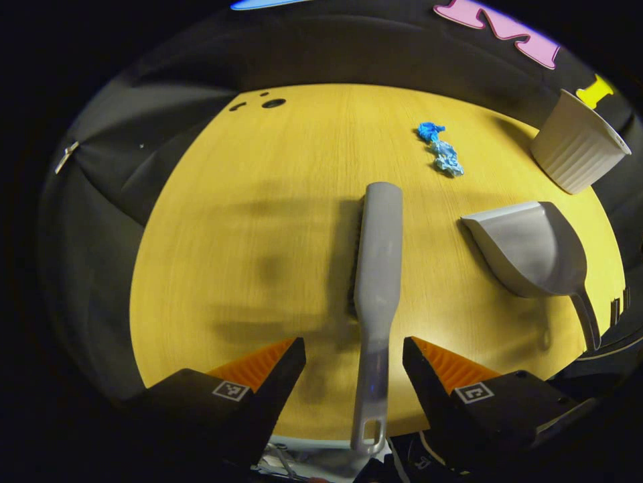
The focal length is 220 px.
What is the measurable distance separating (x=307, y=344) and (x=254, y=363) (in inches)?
3.26

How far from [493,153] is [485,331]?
1.150 ft

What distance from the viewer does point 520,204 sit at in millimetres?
219

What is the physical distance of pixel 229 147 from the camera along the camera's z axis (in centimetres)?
30.5

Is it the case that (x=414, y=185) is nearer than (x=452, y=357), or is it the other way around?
(x=452, y=357)

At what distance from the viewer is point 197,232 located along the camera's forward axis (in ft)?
0.779

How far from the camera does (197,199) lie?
0.261 meters

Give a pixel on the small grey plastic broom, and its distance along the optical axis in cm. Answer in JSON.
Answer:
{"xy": [376, 269], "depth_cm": 15.3}

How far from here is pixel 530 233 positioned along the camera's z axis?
0.637ft

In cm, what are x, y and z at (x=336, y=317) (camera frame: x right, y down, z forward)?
(1.2, 7.8, 18.3)

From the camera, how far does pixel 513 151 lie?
10.80 inches

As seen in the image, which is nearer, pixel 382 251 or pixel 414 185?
pixel 382 251

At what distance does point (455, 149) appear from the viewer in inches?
10.79

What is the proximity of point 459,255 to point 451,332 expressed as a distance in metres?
0.097

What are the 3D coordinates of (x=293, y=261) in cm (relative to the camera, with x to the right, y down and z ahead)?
(-2.9, 2.2, 21.2)

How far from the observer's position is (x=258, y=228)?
23.3 centimetres

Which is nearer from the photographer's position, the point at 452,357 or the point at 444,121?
the point at 452,357

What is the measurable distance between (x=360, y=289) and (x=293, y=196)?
0.500 feet
